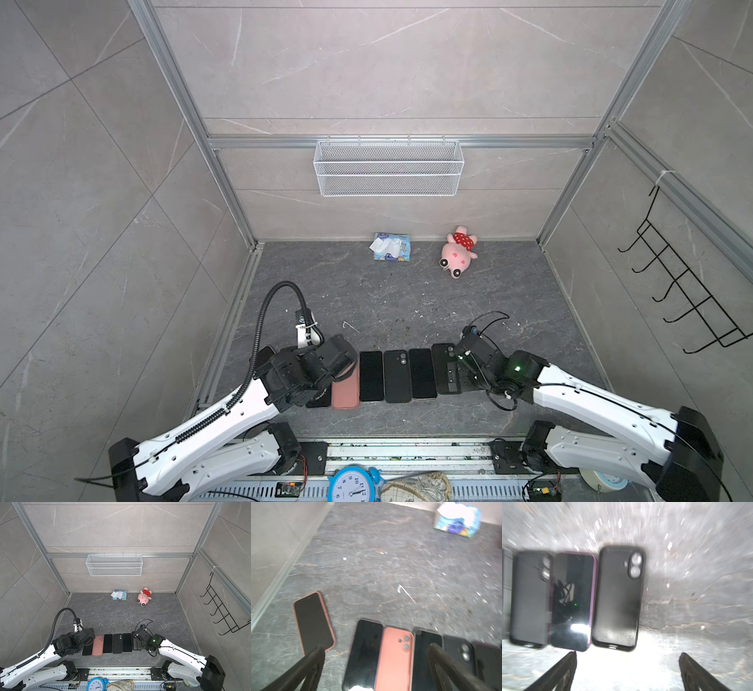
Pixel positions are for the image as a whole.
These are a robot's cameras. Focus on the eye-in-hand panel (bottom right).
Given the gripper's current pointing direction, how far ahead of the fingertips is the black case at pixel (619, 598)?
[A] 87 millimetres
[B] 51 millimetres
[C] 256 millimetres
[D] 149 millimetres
[A] 87 millimetres
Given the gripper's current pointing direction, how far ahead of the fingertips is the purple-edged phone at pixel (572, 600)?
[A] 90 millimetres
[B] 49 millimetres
[A] 90 millimetres
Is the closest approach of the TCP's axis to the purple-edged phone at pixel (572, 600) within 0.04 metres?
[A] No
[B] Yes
[A] No
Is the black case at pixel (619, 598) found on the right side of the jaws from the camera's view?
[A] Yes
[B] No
[B] No
